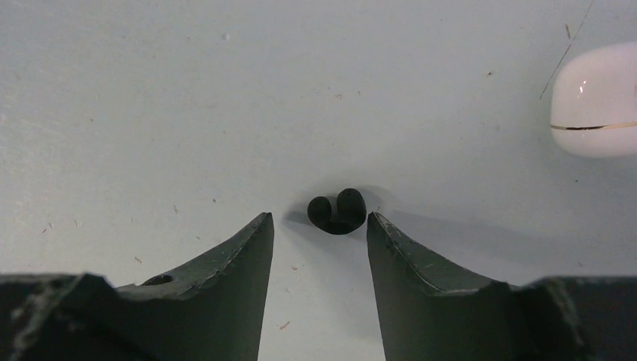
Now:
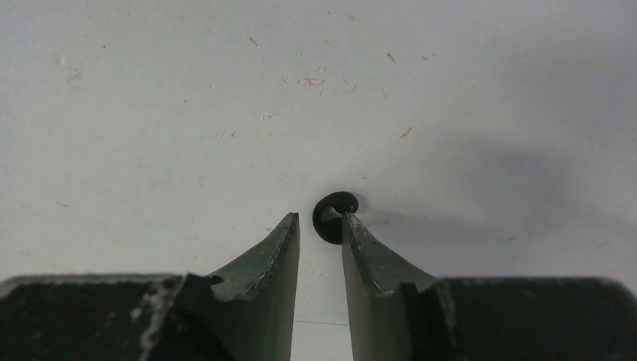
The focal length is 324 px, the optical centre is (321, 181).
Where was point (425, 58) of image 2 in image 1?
[293, 269]
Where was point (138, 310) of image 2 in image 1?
on the gripper
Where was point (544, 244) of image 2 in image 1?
out of view
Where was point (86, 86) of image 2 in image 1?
hidden
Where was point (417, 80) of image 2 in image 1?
[288, 286]
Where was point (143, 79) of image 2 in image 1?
hidden
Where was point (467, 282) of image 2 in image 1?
on the gripper
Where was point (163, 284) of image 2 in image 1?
on the gripper
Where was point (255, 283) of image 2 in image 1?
on the gripper
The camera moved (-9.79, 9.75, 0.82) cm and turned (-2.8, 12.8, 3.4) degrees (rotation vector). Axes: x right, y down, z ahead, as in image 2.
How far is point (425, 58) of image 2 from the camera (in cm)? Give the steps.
Same point in image 1: (293, 269)
Lens distortion: small
With the camera's turn undone = (293, 269) rotated by (2.8, -12.8, -3.4) degrees = (223, 259)
Shift in x = 223 − 425 = -202 px
Pixels from centre = 223 − 321 = -98 px
Depth = (focal length × move right − pixels from centre × move ahead) / shift = (324 × (-9.79) − (-98) × 0.82) / (-202) = (-3171.96 − (-80.36)) / (-202) = -3091.6 / (-202) = 15.3 cm
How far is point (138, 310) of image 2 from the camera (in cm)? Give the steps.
Same point in image 1: it moves with the camera, so can't triangulate
Depth ≈ 3.2 cm
